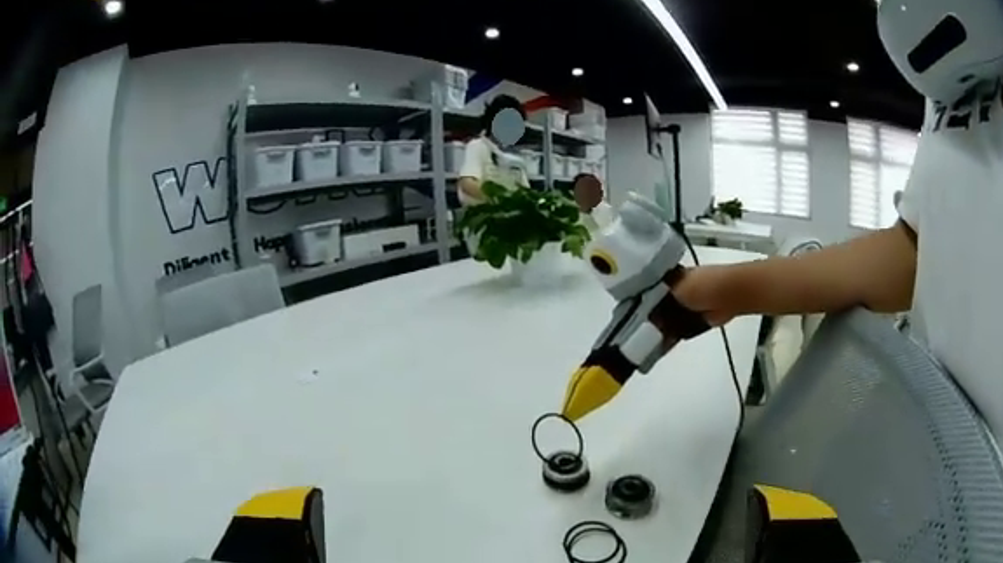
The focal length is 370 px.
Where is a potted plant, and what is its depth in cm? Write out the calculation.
Pixel: (524, 225)
Edge pixels: (508, 262), (541, 193)
Apparent size = √((541 − 508)² + (262 − 193)²) = 76 px
True size ≈ 20.9 cm
Depth = focal length × true size ÷ apparent size = 370 × 20.9 ÷ 76 = 101.7 cm
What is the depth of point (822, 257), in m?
0.274
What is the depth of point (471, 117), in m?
2.710
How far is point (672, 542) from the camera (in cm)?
24.1
